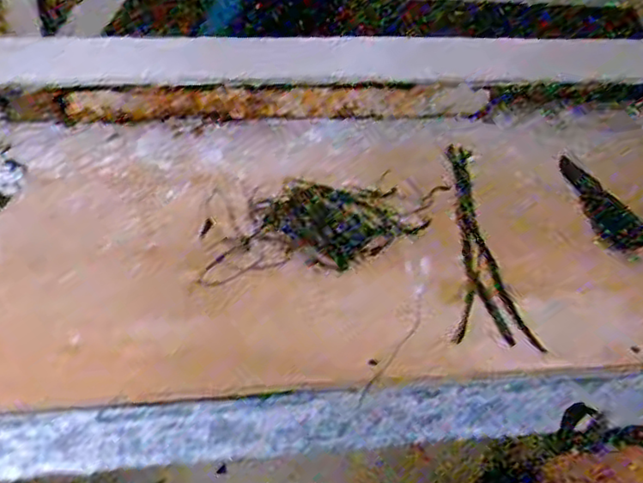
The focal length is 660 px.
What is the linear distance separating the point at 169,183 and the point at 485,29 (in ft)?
1.363

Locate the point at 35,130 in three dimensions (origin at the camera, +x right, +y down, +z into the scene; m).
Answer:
(-0.349, -0.136, 0.811)

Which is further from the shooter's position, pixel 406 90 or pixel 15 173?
pixel 406 90

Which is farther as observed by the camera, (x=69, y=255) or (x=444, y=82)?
(x=444, y=82)

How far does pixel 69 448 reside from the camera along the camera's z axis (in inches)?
20.43

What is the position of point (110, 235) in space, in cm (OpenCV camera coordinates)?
(-20.3, -0.6, 63.8)

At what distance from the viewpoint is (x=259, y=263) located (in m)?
0.638

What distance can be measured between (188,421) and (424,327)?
220mm

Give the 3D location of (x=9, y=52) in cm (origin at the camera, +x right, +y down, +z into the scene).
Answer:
(-43.3, -26.2, 92.4)

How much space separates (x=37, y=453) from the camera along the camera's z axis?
51.4 cm

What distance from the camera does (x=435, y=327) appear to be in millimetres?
599

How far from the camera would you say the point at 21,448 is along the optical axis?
510mm

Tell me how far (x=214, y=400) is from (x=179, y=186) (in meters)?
0.277

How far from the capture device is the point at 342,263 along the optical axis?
0.648 metres

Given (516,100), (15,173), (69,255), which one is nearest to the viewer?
(69,255)

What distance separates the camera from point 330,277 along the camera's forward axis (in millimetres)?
640

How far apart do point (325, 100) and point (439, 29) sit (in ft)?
0.554

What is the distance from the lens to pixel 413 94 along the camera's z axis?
0.863 metres

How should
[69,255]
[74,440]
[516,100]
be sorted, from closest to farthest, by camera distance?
[74,440], [69,255], [516,100]

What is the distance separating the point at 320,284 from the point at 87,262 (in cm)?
21.7

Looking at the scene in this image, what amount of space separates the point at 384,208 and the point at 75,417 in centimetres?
36.5

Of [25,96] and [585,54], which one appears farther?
[25,96]

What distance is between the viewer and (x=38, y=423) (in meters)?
0.505
